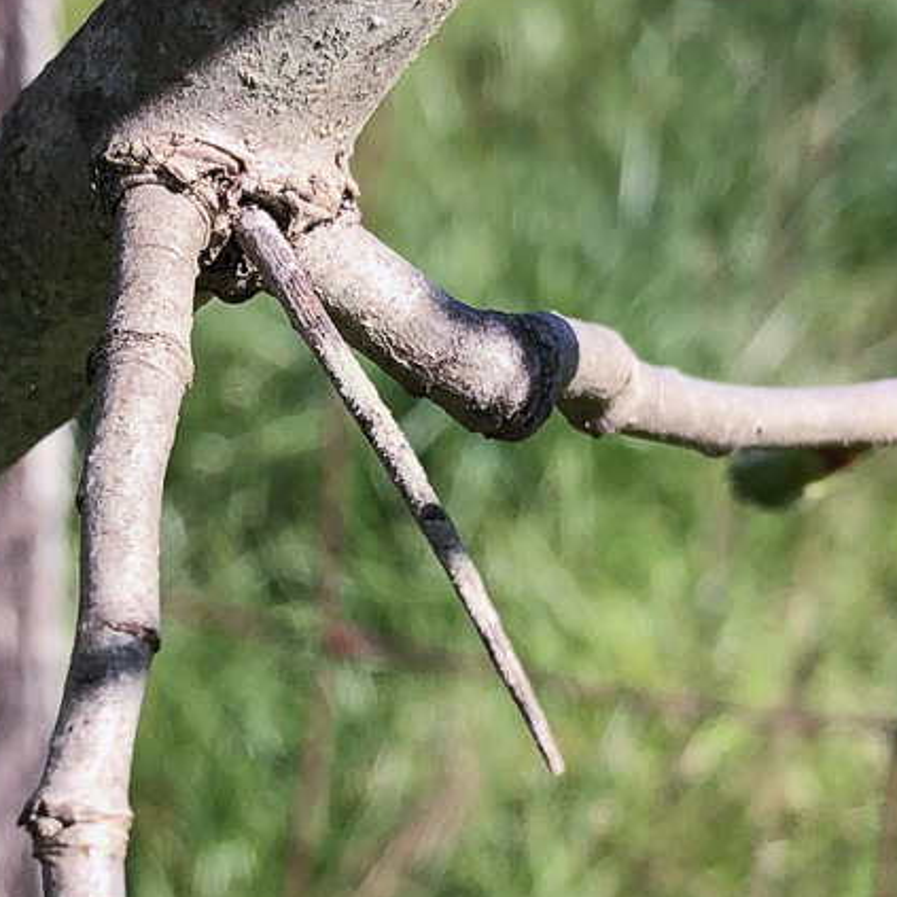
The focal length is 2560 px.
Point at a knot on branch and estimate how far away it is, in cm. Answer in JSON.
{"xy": [225, 194], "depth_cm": 19.3}
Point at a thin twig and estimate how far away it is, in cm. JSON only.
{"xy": [117, 579], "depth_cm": 16.0}
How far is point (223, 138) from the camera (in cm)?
19.5
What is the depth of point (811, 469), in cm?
24.9
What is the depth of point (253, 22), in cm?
19.1
